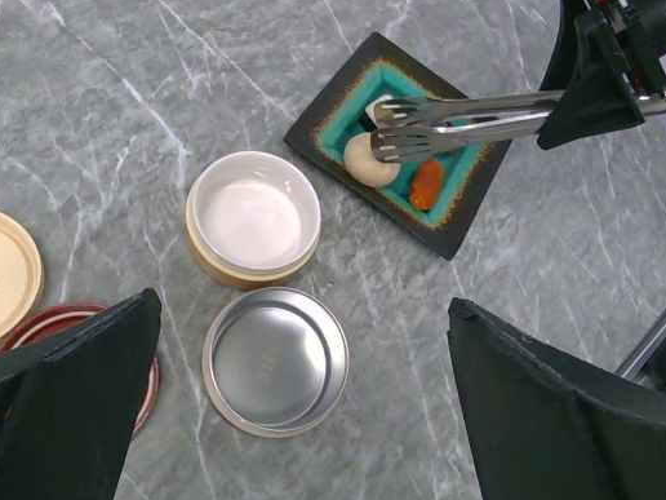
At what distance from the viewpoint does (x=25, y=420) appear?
0.271 feet

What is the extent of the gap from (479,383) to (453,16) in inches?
26.30

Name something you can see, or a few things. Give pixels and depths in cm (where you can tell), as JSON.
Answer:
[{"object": "teal tray", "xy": [453, 235], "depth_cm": 51.7}, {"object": "cream bowl", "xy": [253, 220], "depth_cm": 45.8}, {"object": "steel bowl", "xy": [275, 362], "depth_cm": 41.9}, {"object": "red lid", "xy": [67, 323]}]

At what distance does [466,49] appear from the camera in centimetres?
66.0

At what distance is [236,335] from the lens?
16.31 inches

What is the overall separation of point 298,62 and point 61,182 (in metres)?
0.282

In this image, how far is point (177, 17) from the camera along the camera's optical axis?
532mm

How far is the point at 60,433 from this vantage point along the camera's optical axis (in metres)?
0.094

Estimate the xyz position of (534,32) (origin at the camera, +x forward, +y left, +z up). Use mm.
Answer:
(721, -289, 310)

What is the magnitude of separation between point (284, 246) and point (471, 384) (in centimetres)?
33.2

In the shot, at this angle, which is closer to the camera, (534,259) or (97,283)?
(97,283)

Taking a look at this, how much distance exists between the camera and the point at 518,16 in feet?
2.368

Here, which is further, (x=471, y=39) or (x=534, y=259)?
(x=471, y=39)

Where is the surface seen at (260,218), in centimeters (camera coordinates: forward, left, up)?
(45.9, 6.6, 2.8)

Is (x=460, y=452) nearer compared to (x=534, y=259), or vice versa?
(x=460, y=452)

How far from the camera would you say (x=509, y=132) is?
43.0 centimetres

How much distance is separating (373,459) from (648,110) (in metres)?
0.355

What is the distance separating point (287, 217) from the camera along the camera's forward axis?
1.525 feet
